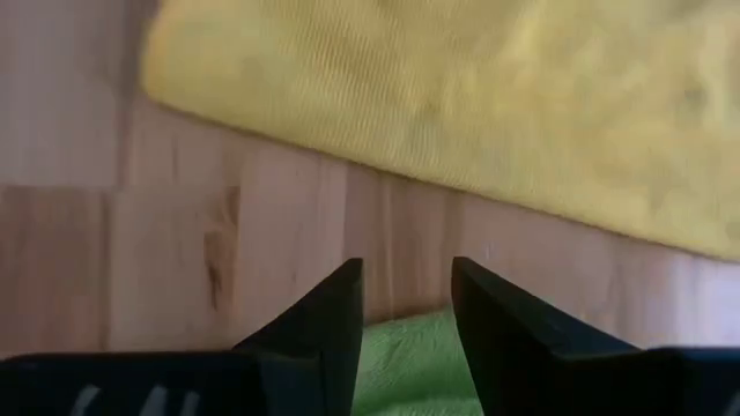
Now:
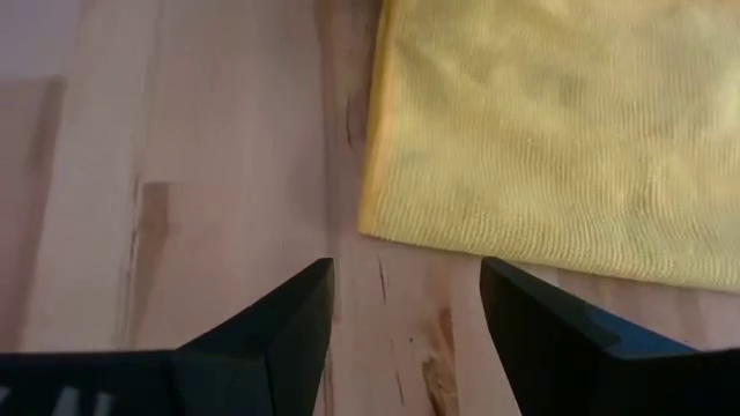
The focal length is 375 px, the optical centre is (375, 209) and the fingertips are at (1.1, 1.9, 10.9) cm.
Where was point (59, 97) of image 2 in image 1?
out of view
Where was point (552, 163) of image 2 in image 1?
[352, 57]
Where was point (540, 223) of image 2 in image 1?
[329, 113]
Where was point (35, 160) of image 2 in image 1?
out of view
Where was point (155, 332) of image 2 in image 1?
out of view
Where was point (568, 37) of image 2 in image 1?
out of view
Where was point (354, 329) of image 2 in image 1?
[140, 199]
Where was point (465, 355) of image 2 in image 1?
[248, 233]
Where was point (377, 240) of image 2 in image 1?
[172, 111]
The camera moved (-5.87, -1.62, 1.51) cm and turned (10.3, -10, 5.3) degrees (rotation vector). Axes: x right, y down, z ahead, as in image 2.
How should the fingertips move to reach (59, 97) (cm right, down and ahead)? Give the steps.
Same point in image 1: out of view, so can't triangulate
Depth ~ 17.7 cm
Right of the camera ~ -15.1 cm
Down from the camera ~ -5.4 cm
Offset = (right, down, depth) - fingertips = (-15.1, -5.4, 17.7) - (1.1, 1.9, 10.9) = (-16.2, -7.3, 6.8) cm
Between the fingers? no
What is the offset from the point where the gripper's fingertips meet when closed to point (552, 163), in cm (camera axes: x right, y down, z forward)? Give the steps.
Same point in image 1: (352, 57)
Lens distortion: small
With the camera's turn undone = (352, 57) rotated by (-10.3, 10, -5.3) degrees = (407, 130)
Parallax in x = 407 - 552 = -145 px
Pixels from centre = 407 - 375 = 32 px
Depth = (focal length * move right - pixels from centre * move ahead) / parallax = (375 * (-5.87) - 32 * 1.51) / (-145) = (-2201.25 - 48.32) / (-145) = -2249.57 / (-145) = 15.5 cm
Right of the camera = (x - centre x) * depth / focal length = (552 - 375) * 15.5 / 375 = 7.3 cm
Down from the camera = (y - centre y) * depth / focal length = (163 - 209) * 15.5 / 375 = -1.9 cm
Offset = (right, down, depth) - fingertips = (7.3, -1.9, 15.5) - (1.1, 1.9, 10.9) = (6.2, -3.8, 4.6) cm
Between the fingers? no
